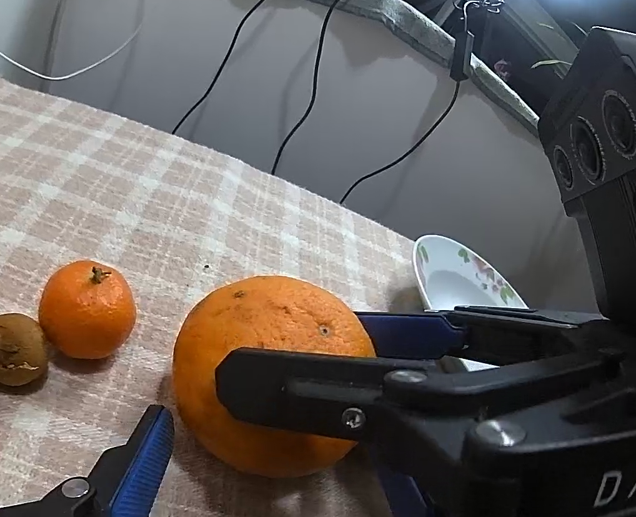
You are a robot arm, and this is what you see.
depth reading for the spot at [308, 24] (meters)	0.382
estimated depth of the spot at [102, 513] (meters)	0.055
foreground pick, the spot at [127, 74] vs the spot at [289, 416]	spot at [289, 416]
deeper of the spot at [275, 388] and the spot at [523, 325]	spot at [523, 325]
